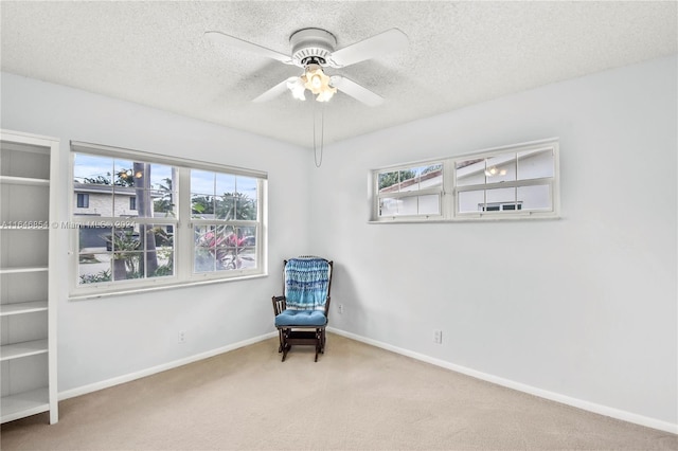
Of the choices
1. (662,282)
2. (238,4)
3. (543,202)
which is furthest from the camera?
(543,202)

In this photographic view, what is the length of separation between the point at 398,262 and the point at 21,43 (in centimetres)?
338

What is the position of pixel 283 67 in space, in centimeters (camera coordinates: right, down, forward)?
(-39, -112, 226)

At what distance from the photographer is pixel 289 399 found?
2.54 metres

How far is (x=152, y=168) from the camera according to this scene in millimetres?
3109

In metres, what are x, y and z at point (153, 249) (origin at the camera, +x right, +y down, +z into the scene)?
(-1.81, 0.23, 3.13)

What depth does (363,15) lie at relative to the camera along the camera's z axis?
170cm

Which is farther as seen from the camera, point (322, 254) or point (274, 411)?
point (322, 254)

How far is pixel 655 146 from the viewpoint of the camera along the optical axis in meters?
2.15

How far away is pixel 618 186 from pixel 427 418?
213cm

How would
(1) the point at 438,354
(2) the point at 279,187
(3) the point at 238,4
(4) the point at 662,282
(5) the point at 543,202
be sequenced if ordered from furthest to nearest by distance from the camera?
(2) the point at 279,187 → (1) the point at 438,354 → (5) the point at 543,202 → (4) the point at 662,282 → (3) the point at 238,4

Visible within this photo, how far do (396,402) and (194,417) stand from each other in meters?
1.49

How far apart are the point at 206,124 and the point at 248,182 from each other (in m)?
0.80

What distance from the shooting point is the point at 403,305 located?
3463mm

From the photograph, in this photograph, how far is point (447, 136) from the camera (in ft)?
10.3

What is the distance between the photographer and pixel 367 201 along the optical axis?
151 inches

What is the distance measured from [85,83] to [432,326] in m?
3.68

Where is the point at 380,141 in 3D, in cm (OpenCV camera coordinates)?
(48, -97, 370)

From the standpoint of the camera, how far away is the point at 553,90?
2.53 meters

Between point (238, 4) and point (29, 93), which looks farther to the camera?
point (29, 93)

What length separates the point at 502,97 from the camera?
280 centimetres

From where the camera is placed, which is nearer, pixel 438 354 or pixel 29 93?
pixel 29 93

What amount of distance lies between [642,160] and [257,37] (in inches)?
104
